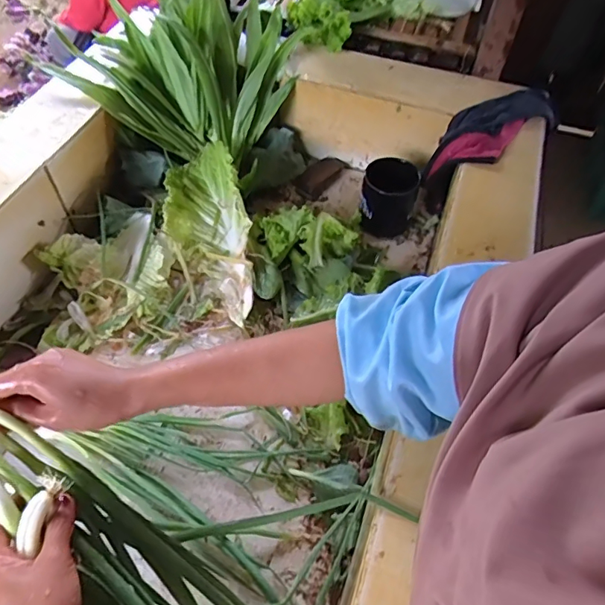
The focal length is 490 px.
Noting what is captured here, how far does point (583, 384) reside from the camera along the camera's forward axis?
0.23 metres

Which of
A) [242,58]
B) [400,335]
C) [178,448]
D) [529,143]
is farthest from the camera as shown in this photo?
[242,58]

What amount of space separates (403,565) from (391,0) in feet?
2.56

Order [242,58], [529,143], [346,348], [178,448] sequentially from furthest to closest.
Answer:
1. [242,58]
2. [529,143]
3. [178,448]
4. [346,348]

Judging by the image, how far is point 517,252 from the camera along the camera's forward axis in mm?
552

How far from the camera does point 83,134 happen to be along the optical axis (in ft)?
2.15

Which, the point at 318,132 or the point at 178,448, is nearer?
the point at 178,448

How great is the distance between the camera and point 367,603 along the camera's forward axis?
0.35 meters

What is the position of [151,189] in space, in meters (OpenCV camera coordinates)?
(-0.229, -0.171, 0.739)

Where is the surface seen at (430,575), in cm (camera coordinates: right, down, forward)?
(7.4, 15.9, 28.4)

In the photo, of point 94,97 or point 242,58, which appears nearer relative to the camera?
point 94,97

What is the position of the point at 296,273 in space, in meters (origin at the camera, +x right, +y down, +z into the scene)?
(-0.008, -0.040, 0.686)

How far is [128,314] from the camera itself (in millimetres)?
633

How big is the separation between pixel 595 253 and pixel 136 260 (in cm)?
57.1

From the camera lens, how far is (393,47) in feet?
2.48

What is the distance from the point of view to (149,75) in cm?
71.3

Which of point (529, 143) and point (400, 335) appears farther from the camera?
point (529, 143)

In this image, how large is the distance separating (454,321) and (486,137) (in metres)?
0.42

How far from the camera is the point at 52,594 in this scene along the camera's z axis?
0.32 metres

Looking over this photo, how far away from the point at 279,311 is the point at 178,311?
136 millimetres

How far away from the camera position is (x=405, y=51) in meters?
0.75

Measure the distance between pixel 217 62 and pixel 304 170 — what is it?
0.21 metres

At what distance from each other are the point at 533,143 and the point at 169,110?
0.52m
